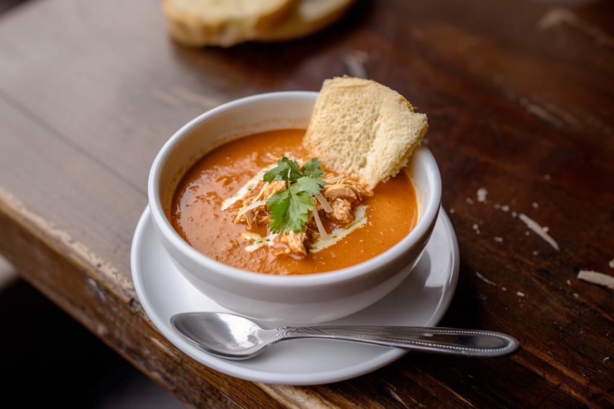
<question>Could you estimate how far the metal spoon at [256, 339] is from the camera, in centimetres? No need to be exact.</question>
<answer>34 centimetres or so.</answer>
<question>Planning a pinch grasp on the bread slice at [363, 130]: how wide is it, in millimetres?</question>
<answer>About 52 millimetres across.</answer>
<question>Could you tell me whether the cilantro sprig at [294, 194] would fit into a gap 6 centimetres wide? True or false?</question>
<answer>True</answer>
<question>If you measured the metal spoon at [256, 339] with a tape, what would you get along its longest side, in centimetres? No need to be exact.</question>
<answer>Around 16 centimetres long.</answer>
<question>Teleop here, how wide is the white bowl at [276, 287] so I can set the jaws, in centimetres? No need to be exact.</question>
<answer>Somewhere near 12 centimetres.</answer>
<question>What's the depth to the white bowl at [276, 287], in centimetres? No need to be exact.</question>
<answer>Roughly 31 centimetres.</answer>
